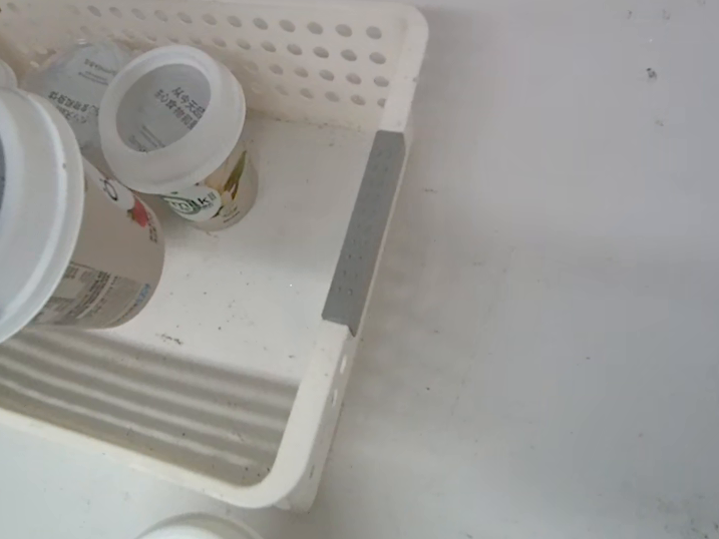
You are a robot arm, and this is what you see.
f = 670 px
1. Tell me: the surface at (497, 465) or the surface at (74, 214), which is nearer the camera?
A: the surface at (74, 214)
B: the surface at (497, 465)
A
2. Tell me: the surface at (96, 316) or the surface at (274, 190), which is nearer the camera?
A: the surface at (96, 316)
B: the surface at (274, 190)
A
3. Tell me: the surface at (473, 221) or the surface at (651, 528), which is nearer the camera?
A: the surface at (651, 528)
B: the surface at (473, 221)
A
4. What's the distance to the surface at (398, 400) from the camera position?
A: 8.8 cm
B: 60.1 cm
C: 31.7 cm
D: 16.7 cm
C
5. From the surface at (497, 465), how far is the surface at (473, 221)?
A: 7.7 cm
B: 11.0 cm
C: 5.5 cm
B
